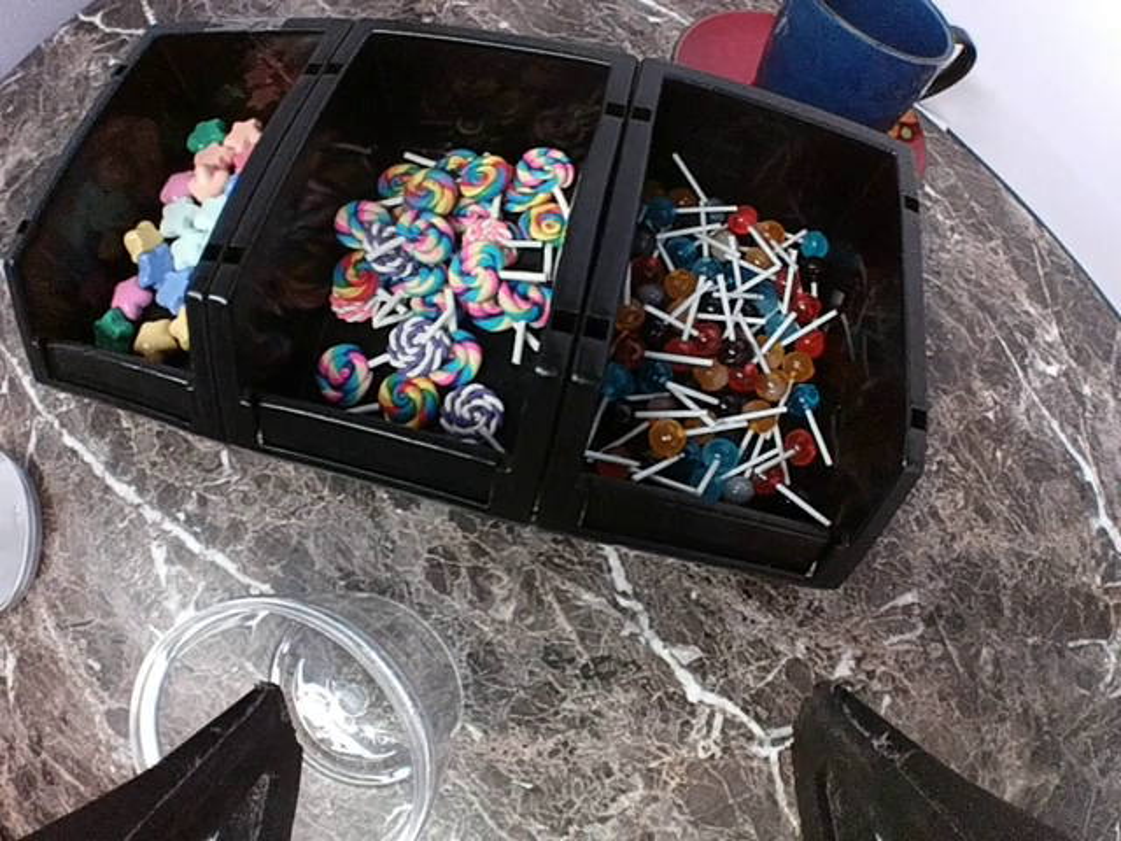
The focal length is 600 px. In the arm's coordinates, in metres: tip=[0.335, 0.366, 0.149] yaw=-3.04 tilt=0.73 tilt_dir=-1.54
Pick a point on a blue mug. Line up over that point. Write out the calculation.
Blue mug: pixel (859, 60)
Where the gripper would land: (526, 649)
Offset right in the picture: about 0.147 m
Offset up in the picture: about 0.239 m
Picture right, in the arm's axes = (cos(yaw), sin(yaw)) = (cos(-3.04), sin(-3.04)) = (-0.995, -0.101)
Picture up, in the arm's axes = (-sin(yaw), cos(yaw)) = (0.101, -0.995)
Move = offset right * picture right + offset up * picture up = 0.147 * (-0.995, -0.101) + 0.239 * (0.101, -0.995) = (-0.122, -0.253) m
Goal = tip + move = (0.335, 0.366) + (-0.122, -0.253) = (0.213, 0.113) m
Length of the move = sqrt((-0.122)^2 + (-0.253)^2) = 0.281 m
Lined up already (within 0.02 m)? 0.281 >= 0.02, so no
